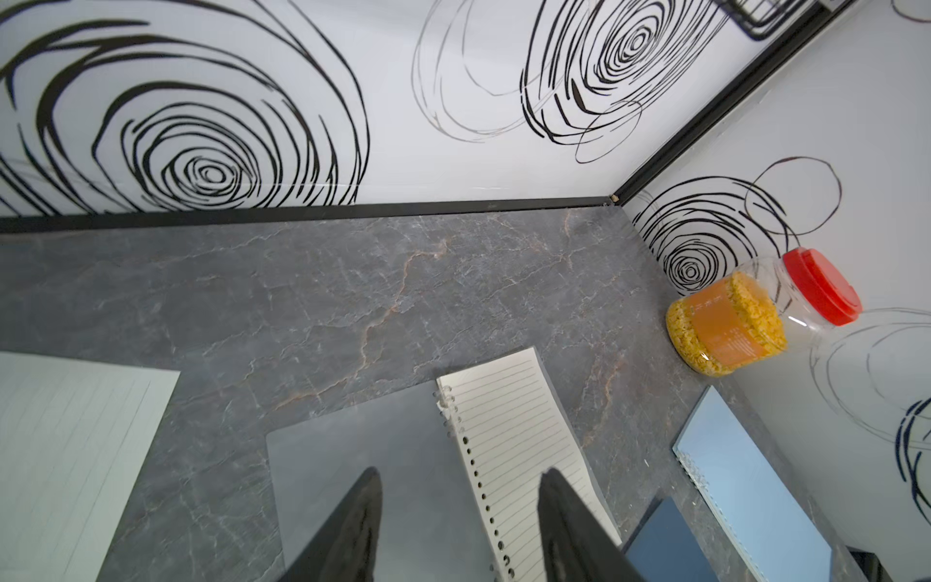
<question>Using column numbers that increase to the right, is the column of the navy notebook the bigger number compared with the lined top page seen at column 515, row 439?</question>
<answer>yes</answer>
<question>To slide the navy notebook toward the lined top page, which way should I push it, right or left, from the camera's view?</question>
<answer>left</answer>
<question>Would nudging the spiral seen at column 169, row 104 a little to the right in the camera's view make the gap between the spiral and the gripper smaller or larger?</question>
<answer>smaller</answer>
<question>If every pixel's x were replaced by width minus x, which side would the spiral land on, left or right?</question>
<answer>right</answer>
